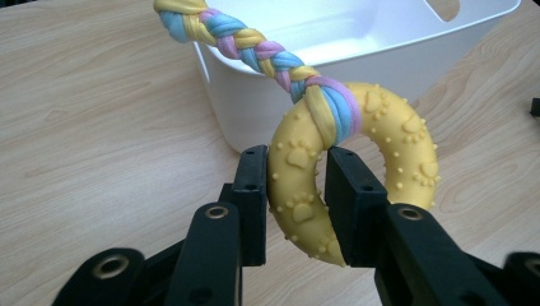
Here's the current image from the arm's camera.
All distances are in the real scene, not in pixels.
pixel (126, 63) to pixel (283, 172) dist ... 32 centimeters
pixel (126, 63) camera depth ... 33 centimeters
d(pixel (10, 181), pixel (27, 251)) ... 7 centimeters
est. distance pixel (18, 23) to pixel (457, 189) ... 56 centimeters
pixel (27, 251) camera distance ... 24 centimeters
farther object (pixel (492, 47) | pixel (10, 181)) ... pixel (492, 47)
